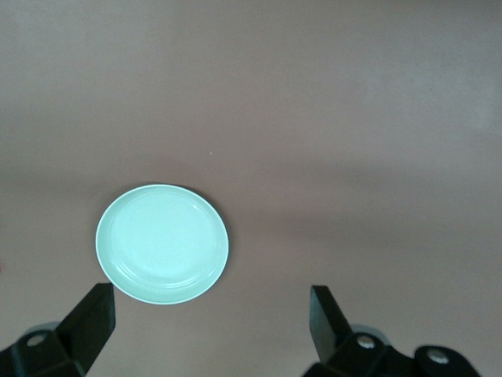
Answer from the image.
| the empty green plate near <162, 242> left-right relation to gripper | left |
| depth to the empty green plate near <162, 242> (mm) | 523 |
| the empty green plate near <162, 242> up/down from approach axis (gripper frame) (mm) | down by 94 |
